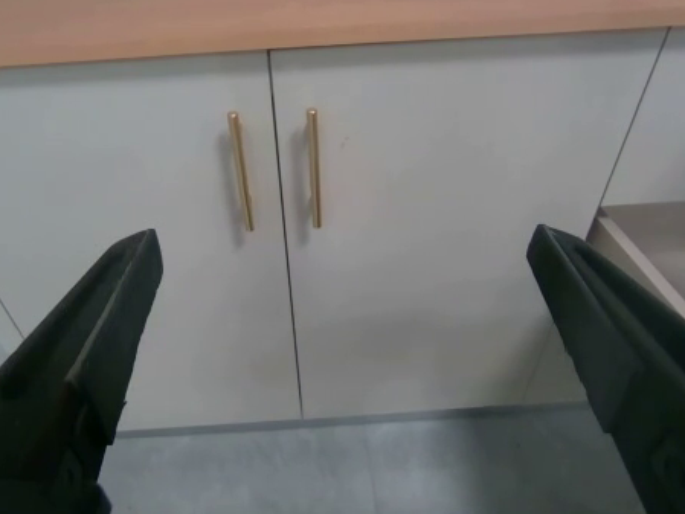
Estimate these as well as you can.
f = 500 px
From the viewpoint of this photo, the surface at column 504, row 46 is 20.8 inches away.
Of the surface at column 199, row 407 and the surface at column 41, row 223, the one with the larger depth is the surface at column 199, row 407.
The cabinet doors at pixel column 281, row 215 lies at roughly 24.8 inches from the camera.
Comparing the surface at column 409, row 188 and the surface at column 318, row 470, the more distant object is the surface at column 318, row 470.
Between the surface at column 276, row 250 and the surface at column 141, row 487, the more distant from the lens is the surface at column 141, row 487.
